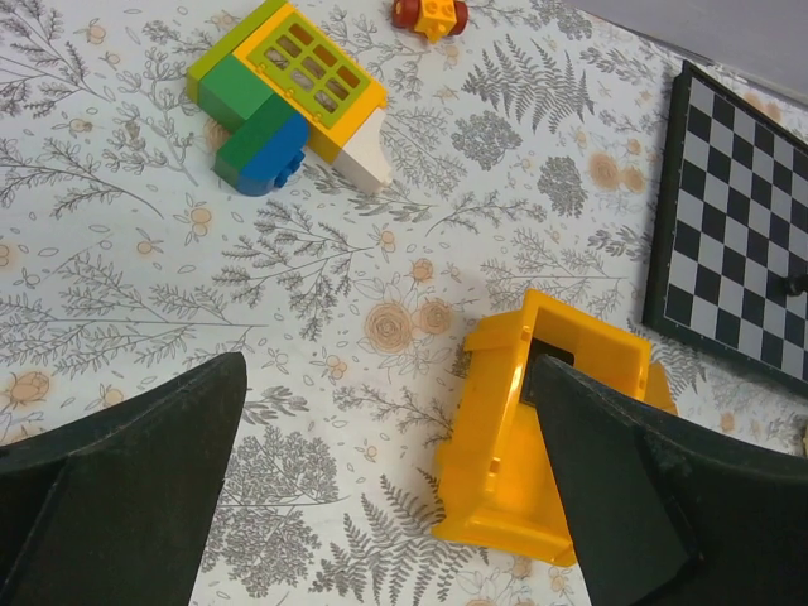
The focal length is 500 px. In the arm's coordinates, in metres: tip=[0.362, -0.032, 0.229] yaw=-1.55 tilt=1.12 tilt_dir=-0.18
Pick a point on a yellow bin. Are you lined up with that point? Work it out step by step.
Yellow bin: at (486, 495)
Going straight down, the gripper lands at: (269, 390)
Offset right in the image: about 0.125 m
Offset up in the image: about -0.065 m
Image right, in the arm's axes = (cos(yaw), sin(yaw)) = (cos(-1.55), sin(-1.55)) = (0.021, -1.000)
Image up, in the arm's axes = (-sin(yaw), cos(yaw)) = (1.000, 0.021)
Move = offset right * image right + offset up * image up = 0.125 * (0.021, -1.000) + (-0.065) * (1.000, 0.021) = (-0.062, -0.126) m
New position = tip + move = (0.362, -0.032) + (-0.062, -0.126) = (0.300, -0.158) m
Length of the move = sqrt((-0.062)^2 + (-0.126)^2) = 0.140 m
Lined up (within 0.02 m)? 0.140 >= 0.02, so no
